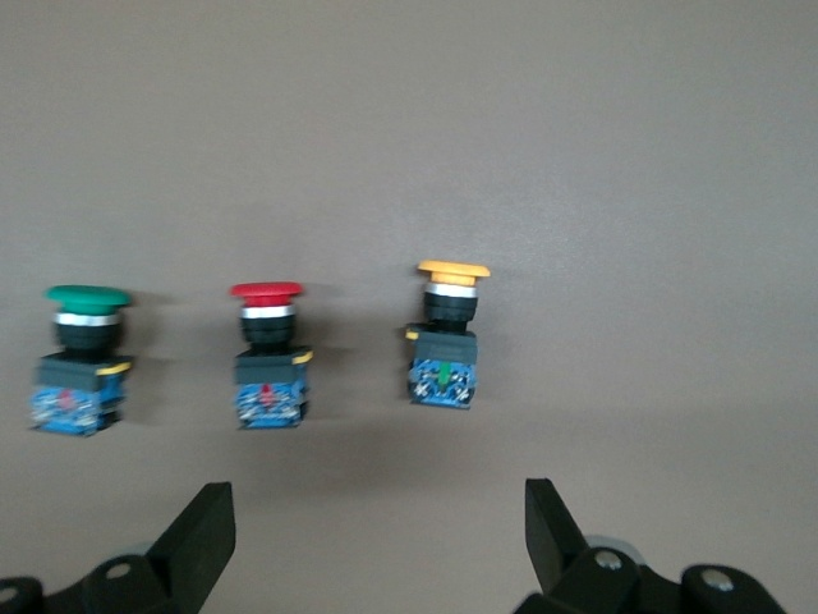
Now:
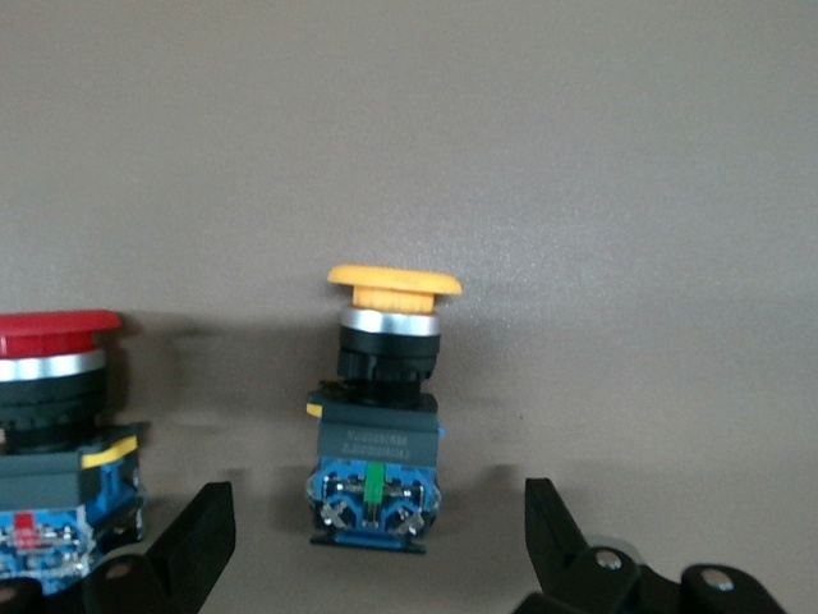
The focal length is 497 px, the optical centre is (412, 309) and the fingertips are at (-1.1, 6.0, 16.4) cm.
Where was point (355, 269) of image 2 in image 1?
[434, 262]
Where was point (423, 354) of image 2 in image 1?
[469, 307]
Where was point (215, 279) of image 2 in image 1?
[350, 266]
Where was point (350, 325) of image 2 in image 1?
[430, 291]
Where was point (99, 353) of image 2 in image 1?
[292, 306]
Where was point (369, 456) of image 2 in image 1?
[442, 359]
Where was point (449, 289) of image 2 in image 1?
[483, 274]
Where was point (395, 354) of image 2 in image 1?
[454, 307]
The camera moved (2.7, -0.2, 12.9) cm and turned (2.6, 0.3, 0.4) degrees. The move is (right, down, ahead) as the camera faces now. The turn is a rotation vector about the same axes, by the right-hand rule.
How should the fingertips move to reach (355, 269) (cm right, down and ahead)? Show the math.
Same point in image 1: (434, 262)
Lens distortion: small
Without the rotation = (434, 262) rotated by (-2.6, -0.3, -0.4) degrees = (431, 285)
Parallax in x = 431 - 355 = 76 px
Pixels from centre = 431 - 412 = 19 px
Depth = (focal length * move right - pixels from centre * move ahead) / parallax = (497 * 2.7 - 19 * 12.9) / 76 = (1341.9 - 245.1) / 76 = 1096.8 / 76 = 14.4 cm
Right of the camera = (x - centre x) * depth / focal length = (355 - 412) * 14.4 / 497 = -1.7 cm
Down from the camera = (y - centre y) * depth / focal length = (269 - 309) * 14.4 / 497 = -1.2 cm
Offset = (right, down, depth) - fingertips = (-1.7, -1.2, 14.4) - (-1.1, 6.0, 16.4) = (-0.6, -7.2, -2.0) cm
Is that point where the fingertips would close? no
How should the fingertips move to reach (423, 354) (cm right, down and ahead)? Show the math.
Same point in image 1: (469, 307)
Lens distortion: small
Without the rotation = (469, 307) rotated by (-2.6, -0.3, -0.4) degrees = (466, 329)
Parallax in x = 466 - 423 = 43 px
Pixels from centre = 466 - 412 = 54 px
Depth = (focal length * move right - pixels from centre * move ahead) / parallax = (497 * 2.7 - 54 * 12.9) / 43 = (1341.9 - 696.6) / 43 = 645.3 / 43 = 15.0 cm
Right of the camera = (x - centre x) * depth / focal length = (423 - 412) * 15.0 / 497 = 0.3 cm
Down from the camera = (y - centre y) * depth / focal length = (354 - 309) * 15.0 / 497 = 1.4 cm
Offset = (right, down, depth) - fingertips = (0.3, 1.4, 15.0) - (-1.1, 6.0, 16.4) = (1.4, -4.6, -1.4) cm
Is that point where the fingertips would close? no
